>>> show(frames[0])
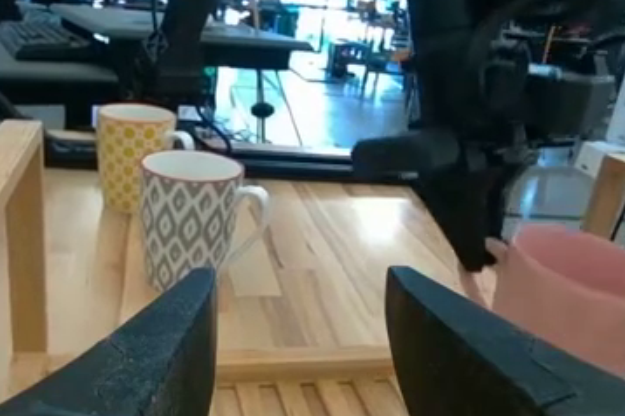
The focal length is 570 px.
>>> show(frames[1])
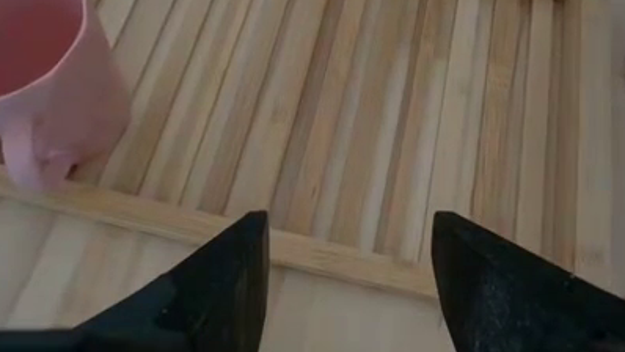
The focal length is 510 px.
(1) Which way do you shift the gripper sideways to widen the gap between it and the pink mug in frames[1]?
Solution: right
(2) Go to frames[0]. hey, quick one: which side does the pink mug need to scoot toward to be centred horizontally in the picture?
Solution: left
